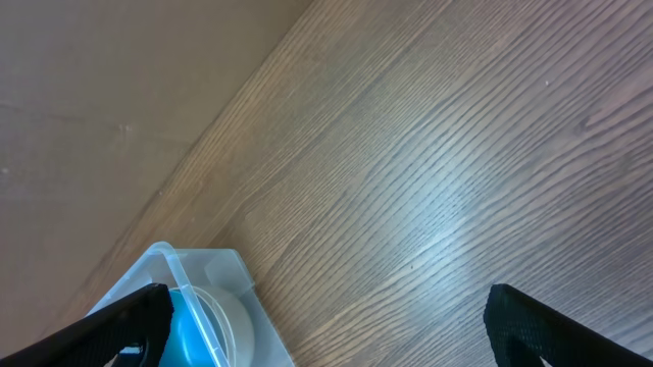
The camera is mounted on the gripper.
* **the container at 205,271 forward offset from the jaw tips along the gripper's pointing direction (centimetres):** 31
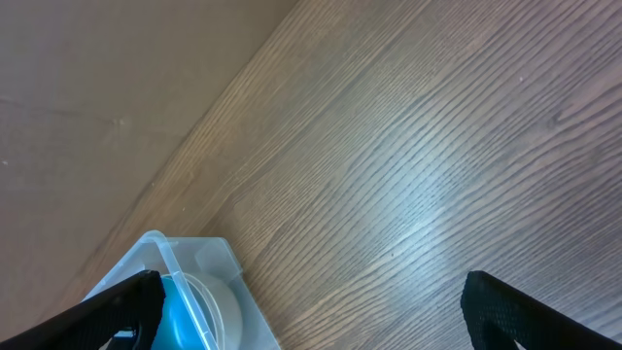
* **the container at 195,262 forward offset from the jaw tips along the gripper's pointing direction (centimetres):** 31
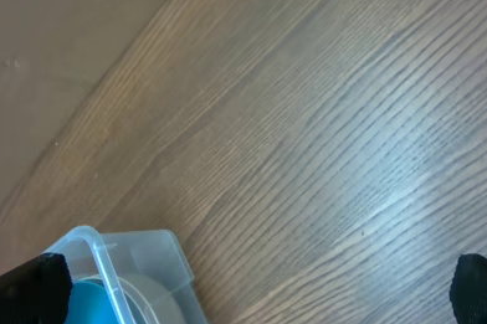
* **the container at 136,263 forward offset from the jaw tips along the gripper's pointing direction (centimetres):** 29
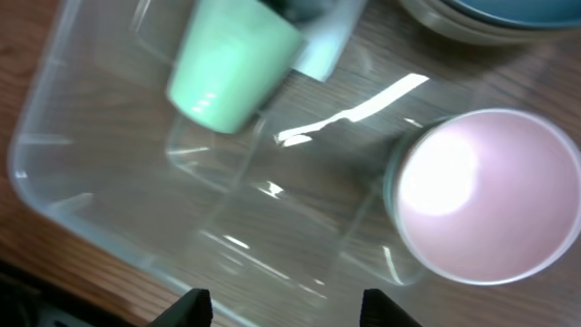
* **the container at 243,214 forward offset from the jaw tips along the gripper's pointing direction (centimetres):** 19
